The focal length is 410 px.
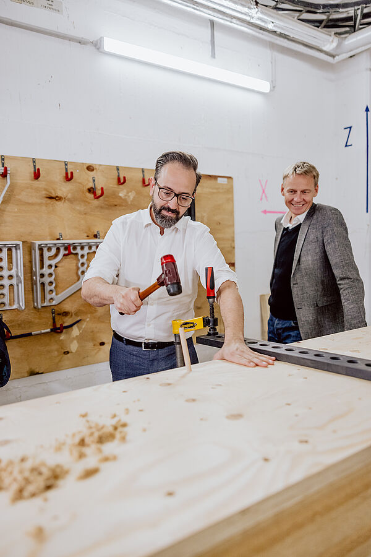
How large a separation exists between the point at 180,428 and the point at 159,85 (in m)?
2.77

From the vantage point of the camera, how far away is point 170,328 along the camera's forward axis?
2.01 meters

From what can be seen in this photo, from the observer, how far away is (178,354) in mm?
1560

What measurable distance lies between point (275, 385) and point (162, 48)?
276 cm

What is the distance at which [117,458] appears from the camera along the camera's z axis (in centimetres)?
72

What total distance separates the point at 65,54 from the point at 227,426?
2.56m

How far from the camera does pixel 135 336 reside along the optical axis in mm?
2021

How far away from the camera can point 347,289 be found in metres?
2.25

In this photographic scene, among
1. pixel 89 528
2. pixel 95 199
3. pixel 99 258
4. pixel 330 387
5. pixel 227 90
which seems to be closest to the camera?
pixel 89 528

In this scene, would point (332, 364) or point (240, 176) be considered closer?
point (332, 364)

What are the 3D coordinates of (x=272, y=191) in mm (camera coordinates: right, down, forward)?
(794, -794, 3705)

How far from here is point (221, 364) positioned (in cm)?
134

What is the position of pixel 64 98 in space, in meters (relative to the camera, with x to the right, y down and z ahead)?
(-0.76, -1.13, 2.54)

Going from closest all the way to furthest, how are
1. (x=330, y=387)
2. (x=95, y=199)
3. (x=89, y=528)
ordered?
(x=89, y=528), (x=330, y=387), (x=95, y=199)

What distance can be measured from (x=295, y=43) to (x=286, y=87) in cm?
37

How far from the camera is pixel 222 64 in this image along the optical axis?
10.9 feet

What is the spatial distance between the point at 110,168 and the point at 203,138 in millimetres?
906

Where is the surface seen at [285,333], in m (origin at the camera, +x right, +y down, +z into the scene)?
(0.64, 0.35, 2.59)

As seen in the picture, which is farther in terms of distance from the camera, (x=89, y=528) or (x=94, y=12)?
(x=94, y=12)

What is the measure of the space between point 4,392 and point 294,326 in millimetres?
1784

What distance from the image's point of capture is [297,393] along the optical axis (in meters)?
1.03

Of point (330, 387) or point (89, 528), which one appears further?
point (330, 387)

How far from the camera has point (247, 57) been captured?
3.49 m
